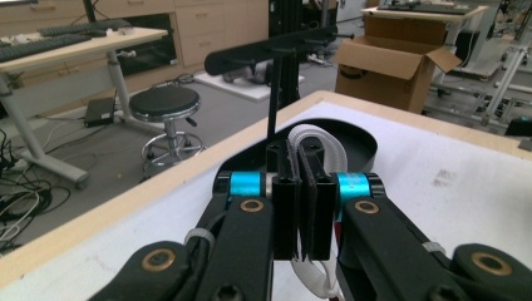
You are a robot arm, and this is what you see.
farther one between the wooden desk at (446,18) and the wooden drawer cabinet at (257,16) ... The wooden drawer cabinet.
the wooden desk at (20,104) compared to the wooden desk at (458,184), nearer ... The wooden desk at (458,184).
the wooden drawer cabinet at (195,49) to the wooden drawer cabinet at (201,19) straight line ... 29.9 centimeters.
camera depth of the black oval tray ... 47.5 centimeters.
